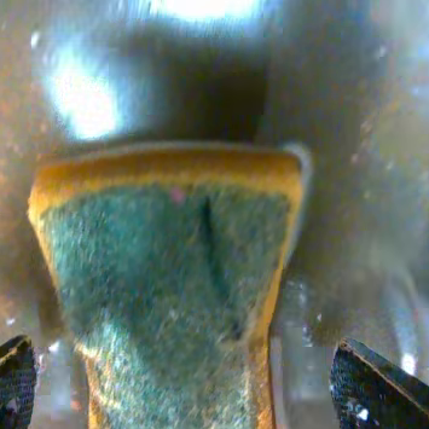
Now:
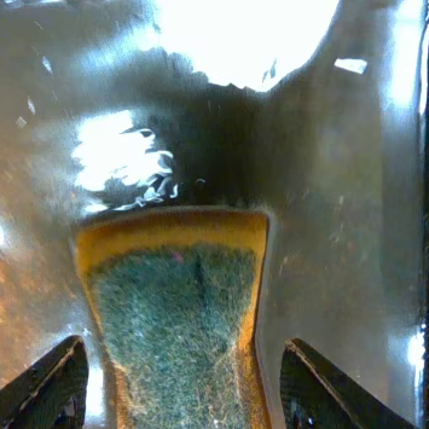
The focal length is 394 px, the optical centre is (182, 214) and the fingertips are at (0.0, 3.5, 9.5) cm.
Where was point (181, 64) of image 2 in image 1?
out of view
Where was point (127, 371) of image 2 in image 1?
[96, 356]
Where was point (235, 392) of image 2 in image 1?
[241, 391]
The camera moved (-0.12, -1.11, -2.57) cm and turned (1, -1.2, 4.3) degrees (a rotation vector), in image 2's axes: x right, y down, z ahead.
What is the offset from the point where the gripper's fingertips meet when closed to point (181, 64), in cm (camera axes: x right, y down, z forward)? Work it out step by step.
Same point in image 1: out of view, so can't triangulate
Estimated depth ≈ 10.4 cm
Right of the camera = (x - centre x) * depth / focal length = (181 - 182) * 10.4 / 394 = 0.0 cm
Down from the camera = (y - centre y) * depth / focal length = (64 - 214) * 10.4 / 394 = -4.0 cm
Offset = (right, down, depth) - fingertips = (0.0, -4.0, 10.4) - (0.0, 3.5, 9.5) = (0.0, -7.5, 0.9) cm
Between the fingers? no
